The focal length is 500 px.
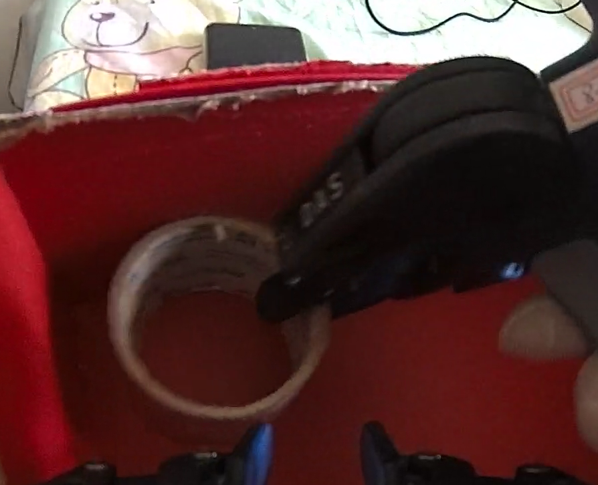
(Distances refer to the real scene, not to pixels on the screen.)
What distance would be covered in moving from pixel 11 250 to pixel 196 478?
0.100 m

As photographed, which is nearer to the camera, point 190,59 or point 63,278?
point 63,278

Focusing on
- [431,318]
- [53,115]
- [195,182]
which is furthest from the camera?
[431,318]

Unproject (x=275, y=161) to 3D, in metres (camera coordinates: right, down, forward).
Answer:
(-0.009, -0.030, 0.183)

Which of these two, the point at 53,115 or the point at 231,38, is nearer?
the point at 53,115

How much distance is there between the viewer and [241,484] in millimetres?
90

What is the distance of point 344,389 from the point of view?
236 mm

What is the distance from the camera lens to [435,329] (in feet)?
0.844

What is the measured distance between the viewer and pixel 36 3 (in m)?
0.410

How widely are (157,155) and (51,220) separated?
0.048 metres

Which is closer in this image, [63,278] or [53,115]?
[53,115]

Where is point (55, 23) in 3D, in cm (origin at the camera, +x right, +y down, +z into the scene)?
(-19.4, -18.2, 33.6)

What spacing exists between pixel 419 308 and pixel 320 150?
0.386 ft

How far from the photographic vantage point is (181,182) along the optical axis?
177 mm

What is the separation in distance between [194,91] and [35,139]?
0.052m

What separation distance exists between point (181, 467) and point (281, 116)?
117 millimetres

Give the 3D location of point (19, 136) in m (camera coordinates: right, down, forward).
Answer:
(-0.084, -0.035, 0.131)

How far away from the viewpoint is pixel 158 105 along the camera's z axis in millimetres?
144

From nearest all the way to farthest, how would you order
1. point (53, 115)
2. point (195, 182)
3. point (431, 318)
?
1. point (53, 115)
2. point (195, 182)
3. point (431, 318)

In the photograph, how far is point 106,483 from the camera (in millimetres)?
81

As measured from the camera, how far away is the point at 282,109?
16.3cm

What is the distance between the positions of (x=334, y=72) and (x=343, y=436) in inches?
6.48

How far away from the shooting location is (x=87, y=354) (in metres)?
0.214
